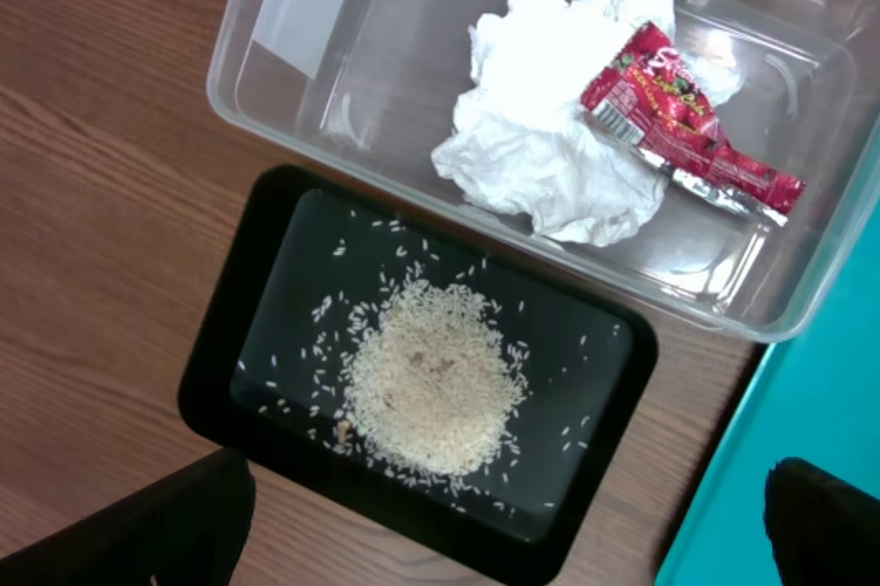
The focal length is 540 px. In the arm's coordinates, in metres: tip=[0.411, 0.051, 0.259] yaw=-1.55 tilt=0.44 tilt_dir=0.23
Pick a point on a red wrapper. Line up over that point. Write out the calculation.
Red wrapper: at (645, 98)
Spot straight below the gripper: (549, 332)
Offset right in the image ≈ 0.055 m
Offset up in the image ≈ 0.142 m
Image right, in the arm's axes = (cos(yaw), sin(yaw)) = (cos(-1.55), sin(-1.55)) = (0.021, -1.000)
Image up, in the arm's axes = (-sin(yaw), cos(yaw)) = (1.000, 0.021)
Move = offset right × image right + offset up × image up = 0.055 × (0.021, -1.000) + 0.142 × (1.000, 0.021) = (0.143, -0.052) m
Target = tip + move = (0.411, 0.051) + (0.143, -0.052) = (0.554, -0.001) m
Distance to move = √(0.143² + (-0.052)²) = 0.152 m
Lined up before the move (within 0.02 m)? 0.152 ≥ 0.02, so no
